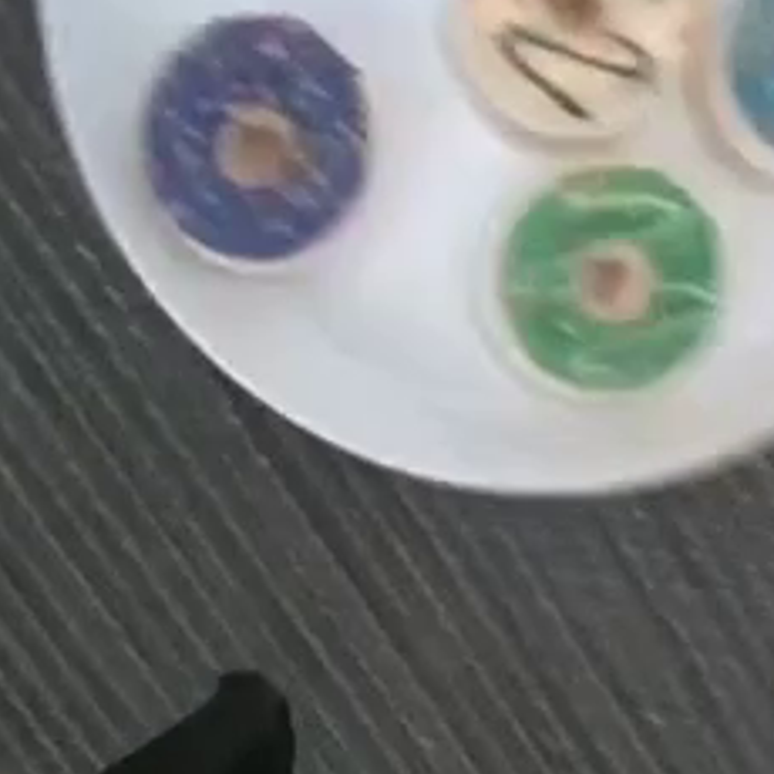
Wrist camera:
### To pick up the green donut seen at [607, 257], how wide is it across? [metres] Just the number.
0.044

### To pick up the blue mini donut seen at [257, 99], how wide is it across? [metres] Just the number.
0.043

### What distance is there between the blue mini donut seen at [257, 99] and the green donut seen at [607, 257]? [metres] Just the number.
0.075

